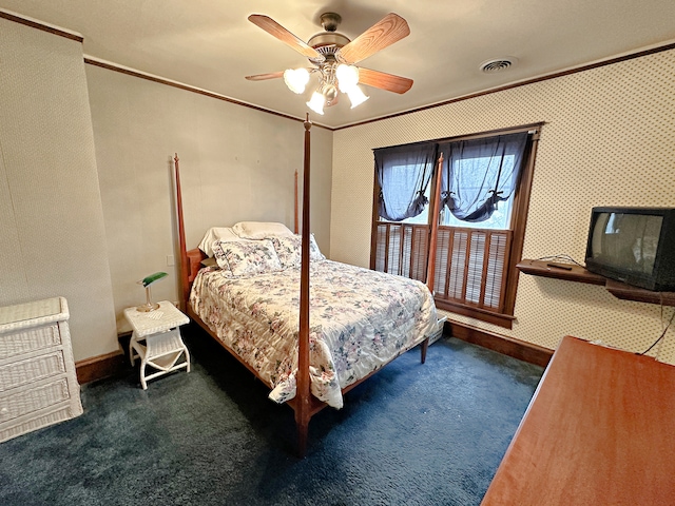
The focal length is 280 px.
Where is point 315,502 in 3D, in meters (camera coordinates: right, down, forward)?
(-0.10, 1.18, 1.35)

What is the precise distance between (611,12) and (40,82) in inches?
133

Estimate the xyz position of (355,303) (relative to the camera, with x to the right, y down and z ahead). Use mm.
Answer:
(129, 349, 1979)

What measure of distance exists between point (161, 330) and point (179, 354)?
30cm

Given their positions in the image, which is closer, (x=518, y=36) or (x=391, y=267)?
(x=518, y=36)

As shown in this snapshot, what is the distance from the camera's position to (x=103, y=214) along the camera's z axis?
2350 millimetres

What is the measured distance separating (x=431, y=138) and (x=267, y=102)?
1.82 m

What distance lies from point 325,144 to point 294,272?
2.10m

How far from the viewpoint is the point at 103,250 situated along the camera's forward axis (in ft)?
6.96

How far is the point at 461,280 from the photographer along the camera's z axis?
298 cm

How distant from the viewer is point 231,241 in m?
2.77

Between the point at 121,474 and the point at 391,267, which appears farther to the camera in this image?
the point at 391,267

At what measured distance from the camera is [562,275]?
2111mm

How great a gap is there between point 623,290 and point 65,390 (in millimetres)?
3512

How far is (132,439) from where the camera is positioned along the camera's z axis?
5.42 ft

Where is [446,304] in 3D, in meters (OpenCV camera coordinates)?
(1.19, 0.56, 3.09)

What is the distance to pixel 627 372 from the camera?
3.52 feet

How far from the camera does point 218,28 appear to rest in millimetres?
1777

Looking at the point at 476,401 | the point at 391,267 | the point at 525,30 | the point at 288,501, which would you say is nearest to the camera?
the point at 288,501

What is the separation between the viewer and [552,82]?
7.54 ft

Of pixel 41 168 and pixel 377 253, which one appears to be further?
pixel 377 253

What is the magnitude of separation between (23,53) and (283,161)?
2.19 metres

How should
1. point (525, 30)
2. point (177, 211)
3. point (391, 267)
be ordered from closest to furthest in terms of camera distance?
point (525, 30) < point (177, 211) < point (391, 267)
